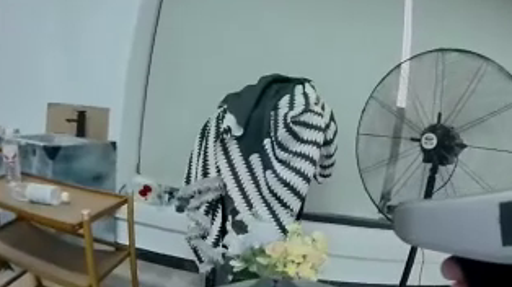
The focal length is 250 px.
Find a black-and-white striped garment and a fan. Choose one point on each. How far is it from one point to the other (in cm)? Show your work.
Black-and-white striped garment: pixel (268, 144), depth: about 90.4 cm
Fan: pixel (449, 126), depth: about 84.6 cm
Gap in the image plane: about 72.7 cm
Depth gap = 90.4 - 84.6 = 5.8 cm
Total distance = sqrt(gap in the image plane^2 + depth gap^2) = sqrt(72.7^2 + 5.8^2) = 72.9 cm
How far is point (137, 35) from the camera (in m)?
1.37
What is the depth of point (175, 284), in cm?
133.5
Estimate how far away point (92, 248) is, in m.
0.58
